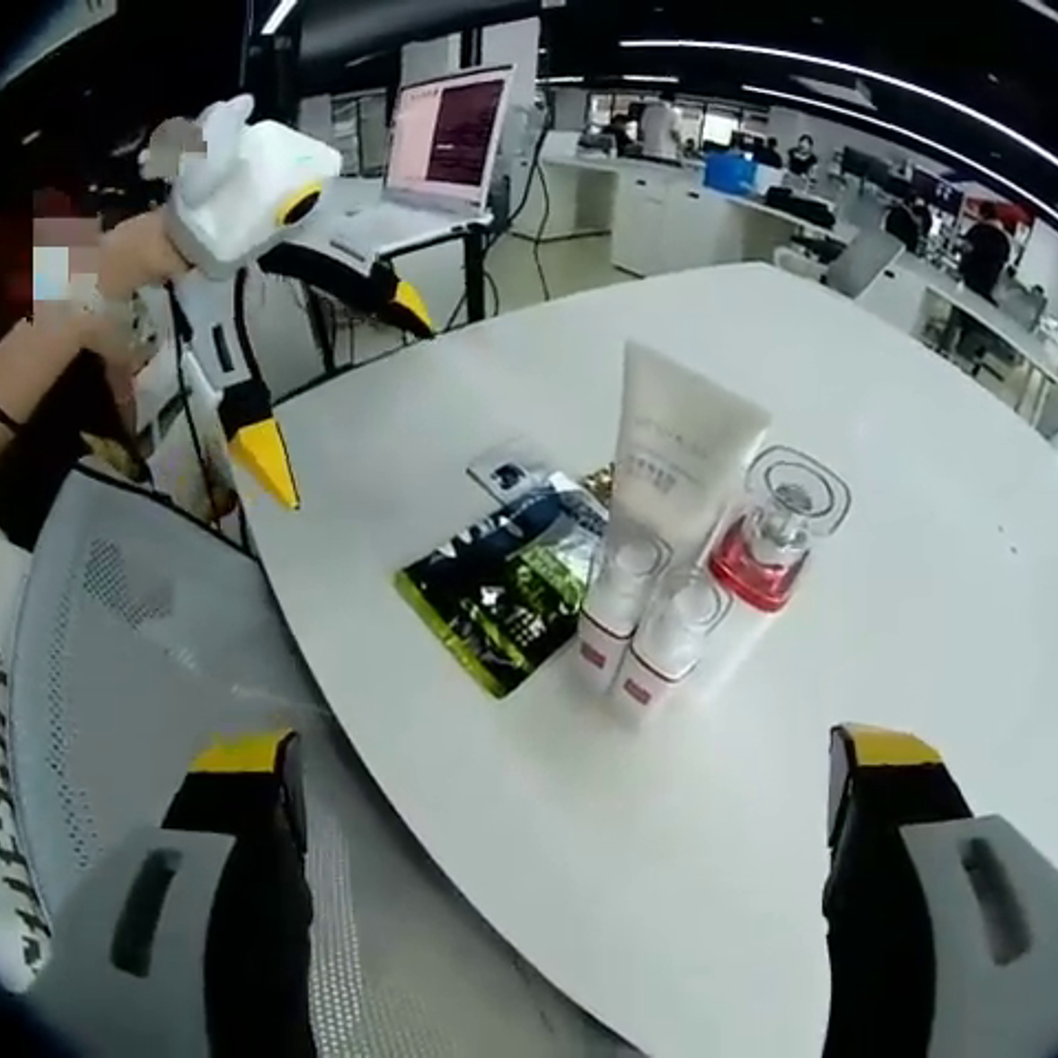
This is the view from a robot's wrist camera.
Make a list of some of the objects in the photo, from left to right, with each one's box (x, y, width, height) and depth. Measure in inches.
1. black and green packet: [395, 474, 211, 225]; 11.9 in
2. small white bottle: [577, 533, 89, 161]; 7.3 in
3. white squeeze tube: [577, 342, 192, 350]; 6.5 in
4. small white bottle: [611, 569, 119, 152]; 6.9 in
5. red and clear bottle: [708, 445, 143, 168]; 5.7 in
6. white chair: [824, 229, 80, 71]; 55.1 in

